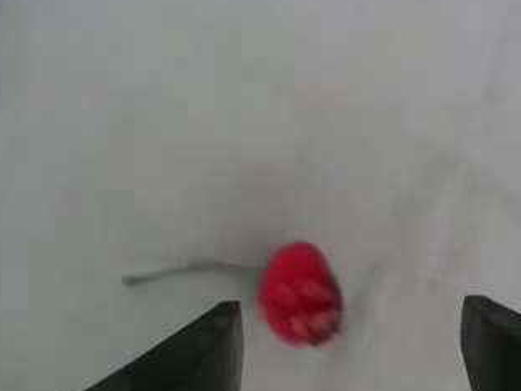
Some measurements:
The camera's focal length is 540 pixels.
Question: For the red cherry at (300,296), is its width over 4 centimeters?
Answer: No

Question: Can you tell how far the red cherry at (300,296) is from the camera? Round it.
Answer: Approx. 12 centimeters

